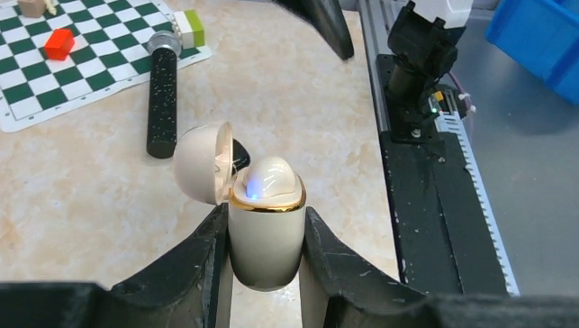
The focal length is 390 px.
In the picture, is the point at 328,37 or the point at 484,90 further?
the point at 484,90

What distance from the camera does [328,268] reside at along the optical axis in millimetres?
88

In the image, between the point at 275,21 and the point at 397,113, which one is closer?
the point at 397,113

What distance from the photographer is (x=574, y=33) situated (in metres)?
0.62

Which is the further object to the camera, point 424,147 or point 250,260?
point 424,147

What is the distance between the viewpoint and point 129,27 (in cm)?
67.5

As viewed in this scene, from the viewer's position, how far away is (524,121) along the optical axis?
2.076ft

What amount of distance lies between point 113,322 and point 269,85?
601 millimetres

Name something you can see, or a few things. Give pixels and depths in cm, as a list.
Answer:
- black microphone (163, 99): 53.0 cm
- charging case (264, 239): 10.5 cm
- base rail (417, 221): 49.6 cm
- blue bin (570, 22): 62.5 cm

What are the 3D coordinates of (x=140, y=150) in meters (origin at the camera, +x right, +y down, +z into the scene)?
(-0.201, -0.018, 0.513)

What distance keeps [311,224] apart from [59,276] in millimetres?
389

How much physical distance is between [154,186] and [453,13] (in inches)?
16.74

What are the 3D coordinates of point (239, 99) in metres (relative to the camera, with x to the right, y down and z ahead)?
(-0.077, -0.099, 0.595)

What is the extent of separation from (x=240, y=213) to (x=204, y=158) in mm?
20

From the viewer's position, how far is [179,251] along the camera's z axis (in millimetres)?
96

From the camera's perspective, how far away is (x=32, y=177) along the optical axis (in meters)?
0.47

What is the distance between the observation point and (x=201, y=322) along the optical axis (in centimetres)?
7.3

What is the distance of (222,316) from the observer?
0.11m
